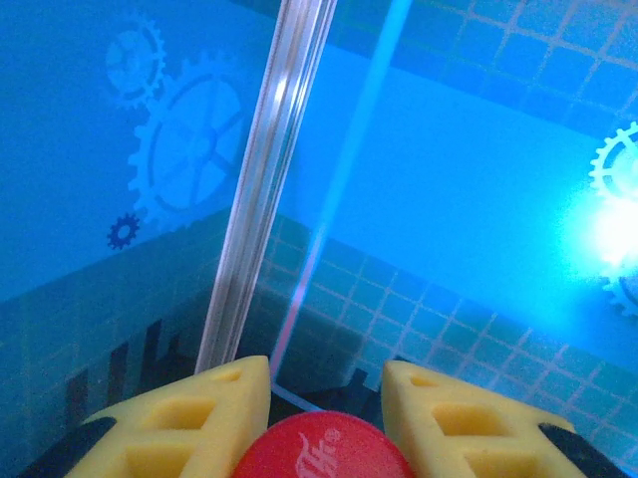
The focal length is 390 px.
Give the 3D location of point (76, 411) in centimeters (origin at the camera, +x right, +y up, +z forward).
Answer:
(-21.0, -15.0, 33.2)

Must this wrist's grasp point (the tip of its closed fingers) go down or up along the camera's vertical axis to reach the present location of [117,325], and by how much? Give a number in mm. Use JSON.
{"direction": "down", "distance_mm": 41}

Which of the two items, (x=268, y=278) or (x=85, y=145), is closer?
(x=85, y=145)

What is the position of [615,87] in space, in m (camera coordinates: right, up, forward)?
(0.244, 0.125, 0.316)

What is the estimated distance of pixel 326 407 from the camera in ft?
1.75

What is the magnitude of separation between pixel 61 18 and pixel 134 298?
8.86 inches

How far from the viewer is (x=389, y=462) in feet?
0.20

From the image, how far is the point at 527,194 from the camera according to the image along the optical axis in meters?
0.36

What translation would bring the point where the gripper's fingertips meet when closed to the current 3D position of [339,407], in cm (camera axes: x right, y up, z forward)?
(2.7, -19.6, 43.2)

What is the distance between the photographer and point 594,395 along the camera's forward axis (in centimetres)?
40.2

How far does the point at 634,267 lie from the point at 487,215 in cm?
13.5

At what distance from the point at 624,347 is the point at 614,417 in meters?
0.09

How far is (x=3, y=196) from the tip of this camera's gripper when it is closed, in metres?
0.20

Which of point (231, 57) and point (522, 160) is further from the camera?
point (522, 160)

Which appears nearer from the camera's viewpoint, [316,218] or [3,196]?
[3,196]

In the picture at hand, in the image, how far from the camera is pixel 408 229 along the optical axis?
0.41 m

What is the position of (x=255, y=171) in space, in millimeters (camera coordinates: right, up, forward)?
(-66, 70, 406)

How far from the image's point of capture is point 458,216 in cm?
39.3

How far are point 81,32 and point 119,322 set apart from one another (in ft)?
0.76

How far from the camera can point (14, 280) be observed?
0.22 m

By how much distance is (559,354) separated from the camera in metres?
0.40

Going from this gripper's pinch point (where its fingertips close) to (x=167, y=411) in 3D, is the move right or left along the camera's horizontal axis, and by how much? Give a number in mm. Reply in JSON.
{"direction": "left", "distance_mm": 28}

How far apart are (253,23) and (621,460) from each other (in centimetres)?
57.1

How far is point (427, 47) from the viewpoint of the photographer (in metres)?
0.35

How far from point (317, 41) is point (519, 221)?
26.1 centimetres

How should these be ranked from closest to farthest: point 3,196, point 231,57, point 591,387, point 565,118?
point 3,196
point 231,57
point 565,118
point 591,387

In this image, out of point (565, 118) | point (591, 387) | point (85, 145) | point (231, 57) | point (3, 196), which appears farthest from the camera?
point (591, 387)
